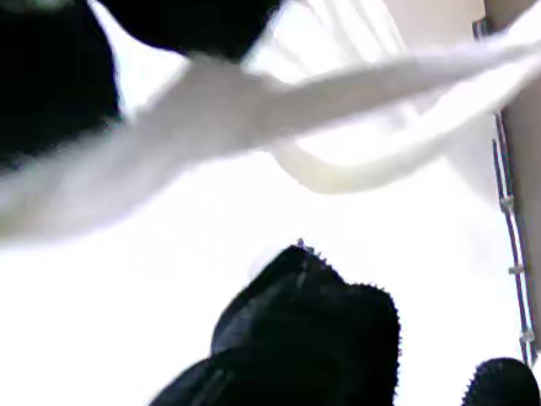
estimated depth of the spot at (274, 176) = 0.473 meters.
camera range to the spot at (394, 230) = 0.471 meters.
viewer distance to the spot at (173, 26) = 0.072 meters.
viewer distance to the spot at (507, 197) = 0.469 meters.
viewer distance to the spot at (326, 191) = 0.472 meters.
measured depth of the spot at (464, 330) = 0.464 meters.
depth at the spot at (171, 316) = 0.461 meters.
